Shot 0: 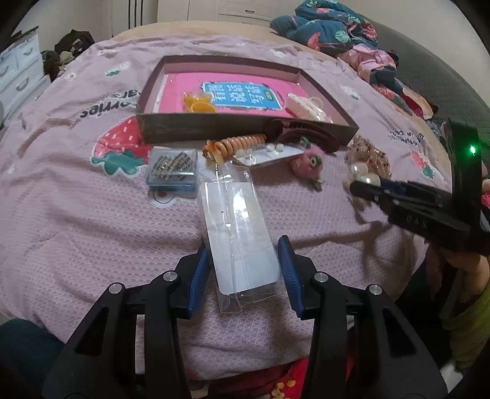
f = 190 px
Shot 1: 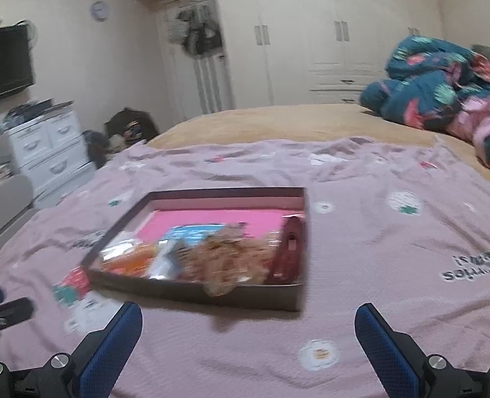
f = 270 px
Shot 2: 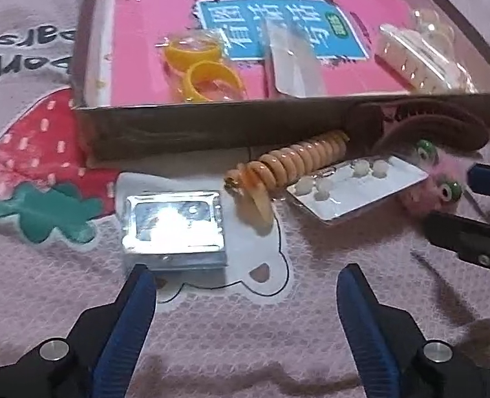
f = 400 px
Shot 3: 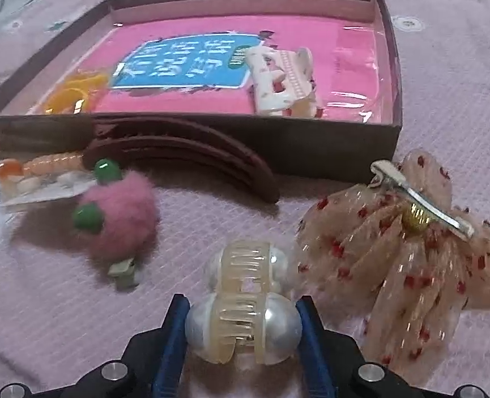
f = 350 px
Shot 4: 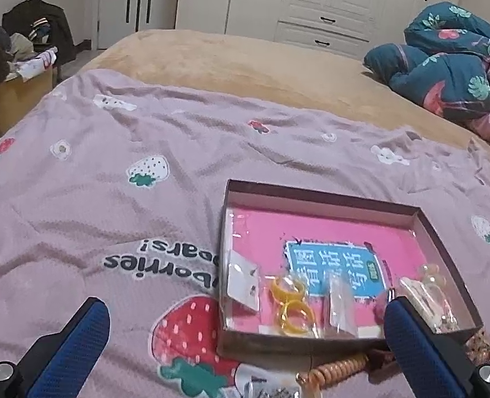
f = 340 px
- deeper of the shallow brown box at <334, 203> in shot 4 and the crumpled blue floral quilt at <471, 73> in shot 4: crumpled blue floral quilt
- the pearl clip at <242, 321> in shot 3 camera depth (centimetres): 10
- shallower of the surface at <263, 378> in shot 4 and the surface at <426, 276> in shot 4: surface at <263, 378> in shot 4
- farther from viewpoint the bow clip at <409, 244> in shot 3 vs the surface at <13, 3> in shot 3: surface at <13, 3> in shot 3
